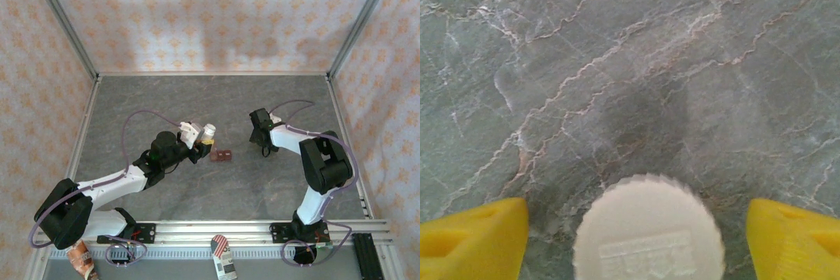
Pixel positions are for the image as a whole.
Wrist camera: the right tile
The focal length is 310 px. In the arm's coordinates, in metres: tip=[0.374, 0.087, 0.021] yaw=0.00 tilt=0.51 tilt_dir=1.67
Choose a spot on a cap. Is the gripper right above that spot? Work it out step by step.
Cap: pixel (649, 243)
Where the gripper would land: (638, 213)
Error right in the picture ≈ 0.004 m
Error up in the picture ≈ -0.003 m
Picture right, in the arm's axes = (cos(yaw), sin(yaw)) = (cos(0.00), sin(0.00)) = (1.000, 0.000)
Picture up, in the arm's axes = (-sin(yaw), cos(yaw)) = (0.000, 1.000)
Move = error right × picture right + error up × picture up = 0.004 × (1.000, 0.000) + (-0.003) × (0.000, 1.000) = (0.004, -0.003) m
Target = tip + move = (0.374, 0.087) + (0.004, -0.003) = (0.378, 0.084) m
Length of the move = √(0.004² + (-0.003)²) = 0.005 m
Lined up (within 0.02 m)? 0.005 < 0.02, so yes
